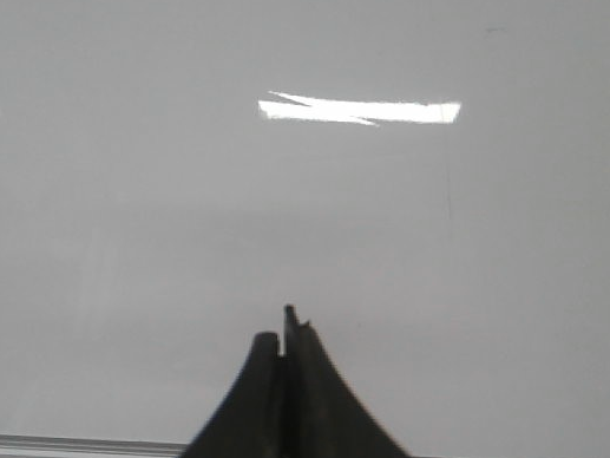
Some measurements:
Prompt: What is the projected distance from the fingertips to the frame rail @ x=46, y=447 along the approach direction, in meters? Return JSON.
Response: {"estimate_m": 0.190}

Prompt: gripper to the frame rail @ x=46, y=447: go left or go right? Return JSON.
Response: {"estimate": "left"}

